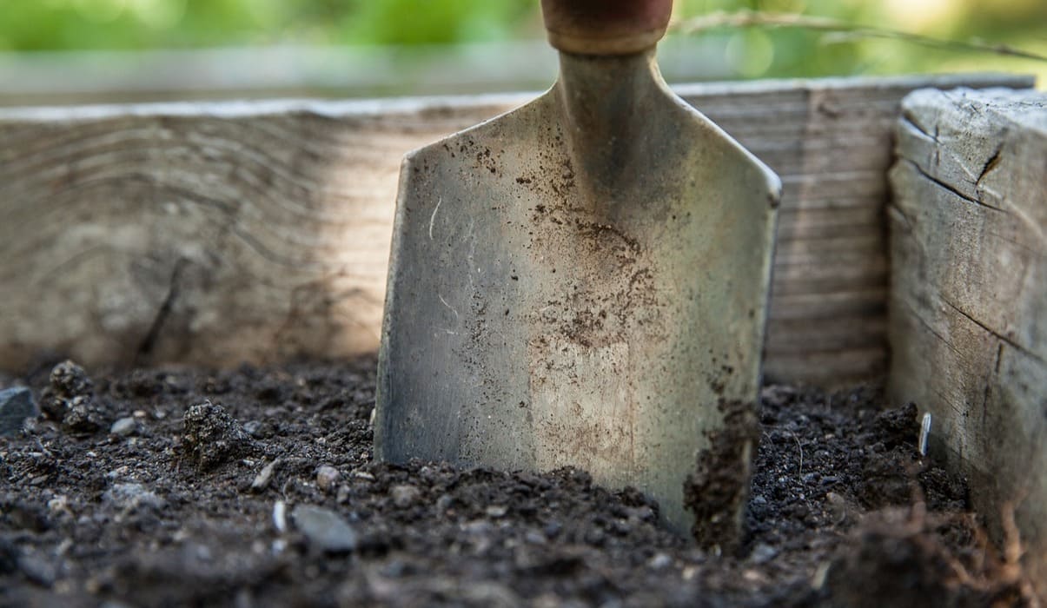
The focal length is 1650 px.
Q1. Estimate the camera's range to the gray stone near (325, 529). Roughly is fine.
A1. 14 inches

